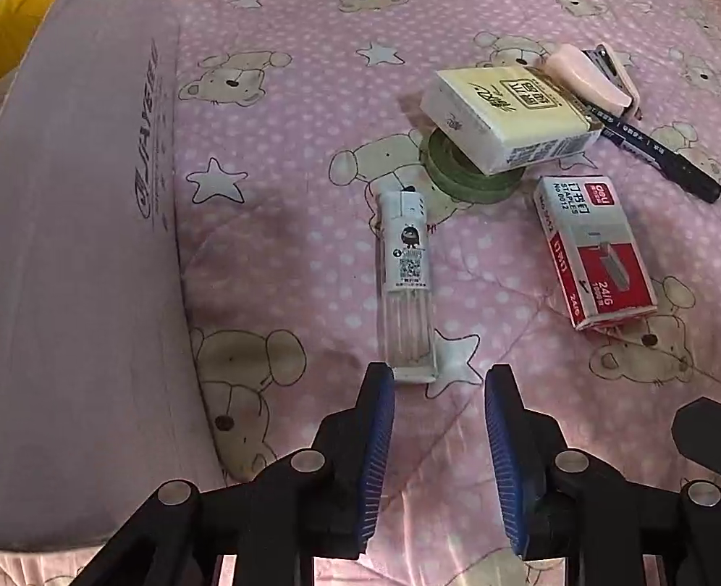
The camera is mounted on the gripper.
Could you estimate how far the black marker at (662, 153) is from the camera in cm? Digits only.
19.5
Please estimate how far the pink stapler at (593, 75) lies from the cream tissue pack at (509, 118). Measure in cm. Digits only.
9.7
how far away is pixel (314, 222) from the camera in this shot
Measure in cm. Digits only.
18.9
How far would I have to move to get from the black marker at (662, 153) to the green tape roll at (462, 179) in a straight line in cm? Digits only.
12.3
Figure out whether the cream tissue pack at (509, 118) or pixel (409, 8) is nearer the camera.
cream tissue pack at (509, 118)
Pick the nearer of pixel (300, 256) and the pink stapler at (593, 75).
pixel (300, 256)
